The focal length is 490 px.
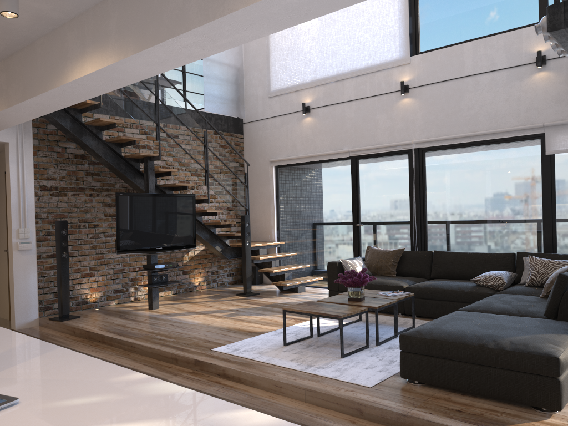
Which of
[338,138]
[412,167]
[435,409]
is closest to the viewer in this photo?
[435,409]

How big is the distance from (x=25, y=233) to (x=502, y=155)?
5.92 metres

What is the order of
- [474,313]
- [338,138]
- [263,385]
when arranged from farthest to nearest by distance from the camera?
[338,138], [474,313], [263,385]

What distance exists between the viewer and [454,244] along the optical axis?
6477mm

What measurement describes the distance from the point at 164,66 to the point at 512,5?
183 inches

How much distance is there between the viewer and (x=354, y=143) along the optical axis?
735cm

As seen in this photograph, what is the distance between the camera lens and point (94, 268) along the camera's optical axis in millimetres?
6687

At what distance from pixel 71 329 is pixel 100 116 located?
9.66ft

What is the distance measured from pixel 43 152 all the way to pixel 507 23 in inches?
234

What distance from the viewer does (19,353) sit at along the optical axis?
5.92 ft

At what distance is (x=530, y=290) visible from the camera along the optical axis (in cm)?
481

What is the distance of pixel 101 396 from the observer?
4.36 feet

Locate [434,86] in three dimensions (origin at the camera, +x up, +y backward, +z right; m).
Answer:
(1.78, -6.51, 1.99)

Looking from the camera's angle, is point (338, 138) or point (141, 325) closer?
point (141, 325)

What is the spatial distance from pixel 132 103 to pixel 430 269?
4226 millimetres

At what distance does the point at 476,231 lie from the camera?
629 cm

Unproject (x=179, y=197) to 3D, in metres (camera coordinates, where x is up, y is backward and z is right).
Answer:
(0.31, -6.60, -1.40)

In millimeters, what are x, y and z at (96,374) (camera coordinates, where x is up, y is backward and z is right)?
(-477, -1528, -583)

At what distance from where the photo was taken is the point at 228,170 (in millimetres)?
7279

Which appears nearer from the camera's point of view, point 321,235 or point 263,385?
point 263,385

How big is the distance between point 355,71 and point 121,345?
498 centimetres

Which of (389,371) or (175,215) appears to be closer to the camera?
(389,371)

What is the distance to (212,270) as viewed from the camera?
827 centimetres
